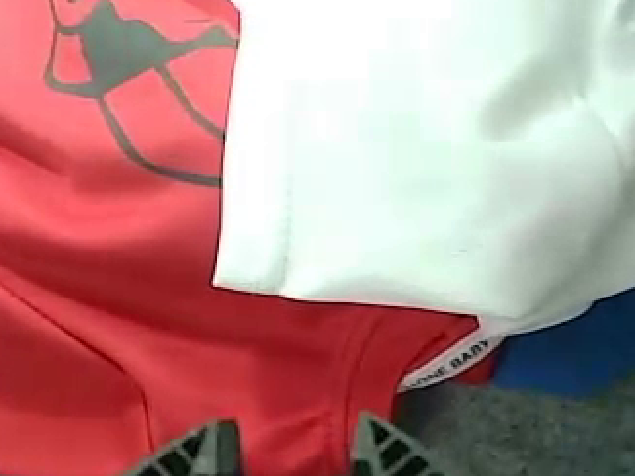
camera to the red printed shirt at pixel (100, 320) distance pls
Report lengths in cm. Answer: About 25.3 cm.
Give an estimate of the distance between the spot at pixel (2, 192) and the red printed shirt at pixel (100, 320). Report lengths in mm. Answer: About 46 mm.
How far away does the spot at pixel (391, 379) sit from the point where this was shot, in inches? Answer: About 9.4 in.
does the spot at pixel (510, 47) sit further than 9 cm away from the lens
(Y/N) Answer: Y.
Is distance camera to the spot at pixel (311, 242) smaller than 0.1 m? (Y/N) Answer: N.
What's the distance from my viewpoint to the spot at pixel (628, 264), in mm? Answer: About 220 mm.
